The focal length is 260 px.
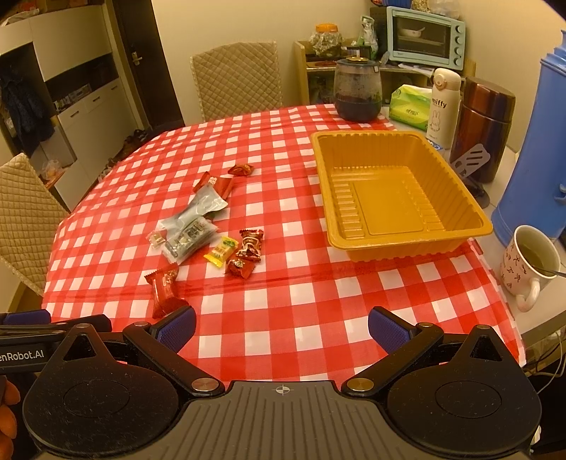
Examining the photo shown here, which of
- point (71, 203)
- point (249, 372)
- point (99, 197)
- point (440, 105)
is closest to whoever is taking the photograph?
point (249, 372)

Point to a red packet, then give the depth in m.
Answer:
[164, 291], 0.301 m

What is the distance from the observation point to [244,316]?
11.66 inches

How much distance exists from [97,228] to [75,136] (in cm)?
214.8

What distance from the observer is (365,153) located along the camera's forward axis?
0.449 m

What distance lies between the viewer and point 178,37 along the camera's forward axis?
1059mm

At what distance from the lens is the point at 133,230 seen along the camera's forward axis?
430 millimetres

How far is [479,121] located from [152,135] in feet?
10.784

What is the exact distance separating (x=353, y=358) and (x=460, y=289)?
0.543 feet

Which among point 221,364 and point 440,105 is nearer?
point 221,364

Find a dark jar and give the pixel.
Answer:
(357, 90)

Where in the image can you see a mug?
[529, 264]

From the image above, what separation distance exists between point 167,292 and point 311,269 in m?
0.183

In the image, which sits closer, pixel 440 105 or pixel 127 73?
pixel 440 105

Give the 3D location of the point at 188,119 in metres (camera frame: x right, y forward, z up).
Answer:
(-0.589, 1.453, 0.783)

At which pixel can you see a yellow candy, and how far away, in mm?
(221,251), 353 mm

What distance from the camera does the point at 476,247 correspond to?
31.2 centimetres

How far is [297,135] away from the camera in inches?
22.90

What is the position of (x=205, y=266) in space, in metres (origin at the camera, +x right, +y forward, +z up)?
(-0.105, 0.353, -0.031)

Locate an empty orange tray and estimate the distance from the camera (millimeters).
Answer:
(406, 245), 284 millimeters

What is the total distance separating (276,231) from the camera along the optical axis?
1.252 ft

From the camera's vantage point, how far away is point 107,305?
0.324 meters
